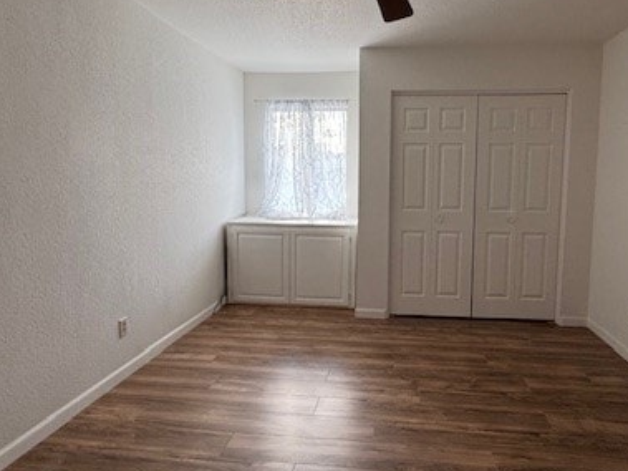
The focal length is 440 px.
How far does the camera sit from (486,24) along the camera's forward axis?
2.96m

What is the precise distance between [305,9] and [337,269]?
7.57ft

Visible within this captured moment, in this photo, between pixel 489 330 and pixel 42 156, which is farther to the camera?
pixel 489 330

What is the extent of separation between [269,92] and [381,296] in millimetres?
2444

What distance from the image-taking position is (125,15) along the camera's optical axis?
109 inches

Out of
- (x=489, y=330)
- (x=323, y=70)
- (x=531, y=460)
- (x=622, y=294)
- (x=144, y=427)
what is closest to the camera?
(x=531, y=460)

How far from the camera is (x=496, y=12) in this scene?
8.96ft

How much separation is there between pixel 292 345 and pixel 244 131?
2.48 metres

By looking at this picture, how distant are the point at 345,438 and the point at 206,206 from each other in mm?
2502

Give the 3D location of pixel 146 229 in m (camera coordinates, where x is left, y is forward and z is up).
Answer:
(1.11, 3.15, 0.05)

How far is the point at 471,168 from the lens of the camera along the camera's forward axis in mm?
3716

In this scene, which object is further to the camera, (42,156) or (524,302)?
(524,302)

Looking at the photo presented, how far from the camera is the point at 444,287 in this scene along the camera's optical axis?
12.8 feet

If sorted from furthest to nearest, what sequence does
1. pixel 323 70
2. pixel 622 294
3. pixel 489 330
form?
pixel 323 70
pixel 489 330
pixel 622 294

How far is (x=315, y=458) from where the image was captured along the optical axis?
2.03 metres

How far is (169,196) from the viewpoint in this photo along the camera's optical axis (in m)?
3.43

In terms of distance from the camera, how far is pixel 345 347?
3331 mm

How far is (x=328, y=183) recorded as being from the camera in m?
4.63

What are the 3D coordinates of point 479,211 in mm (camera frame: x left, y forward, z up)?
(-1473, 3754, 215)

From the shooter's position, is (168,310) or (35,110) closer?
(35,110)

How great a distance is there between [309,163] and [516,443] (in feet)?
10.8

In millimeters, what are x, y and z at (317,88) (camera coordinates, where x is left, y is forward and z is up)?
(-57, 4617, 1554)

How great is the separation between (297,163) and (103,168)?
230cm
